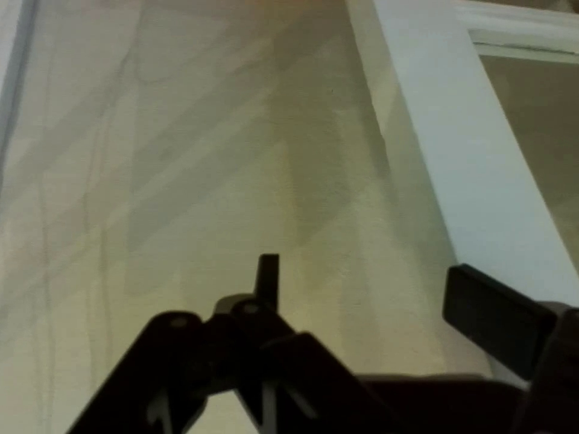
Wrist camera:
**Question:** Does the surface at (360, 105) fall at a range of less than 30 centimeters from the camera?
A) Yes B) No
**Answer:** B

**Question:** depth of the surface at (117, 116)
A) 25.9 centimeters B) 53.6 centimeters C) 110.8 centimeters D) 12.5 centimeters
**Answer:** B

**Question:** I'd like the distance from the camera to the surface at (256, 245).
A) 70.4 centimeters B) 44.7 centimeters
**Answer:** B

